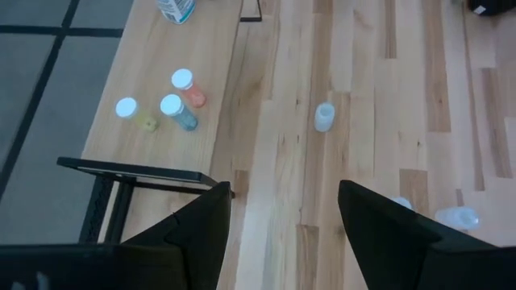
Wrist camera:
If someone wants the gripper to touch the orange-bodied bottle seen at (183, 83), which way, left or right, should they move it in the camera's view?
Left
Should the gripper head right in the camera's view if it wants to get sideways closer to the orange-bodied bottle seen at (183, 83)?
No
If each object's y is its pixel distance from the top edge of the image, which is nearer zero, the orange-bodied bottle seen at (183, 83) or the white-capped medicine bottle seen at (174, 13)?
The white-capped medicine bottle
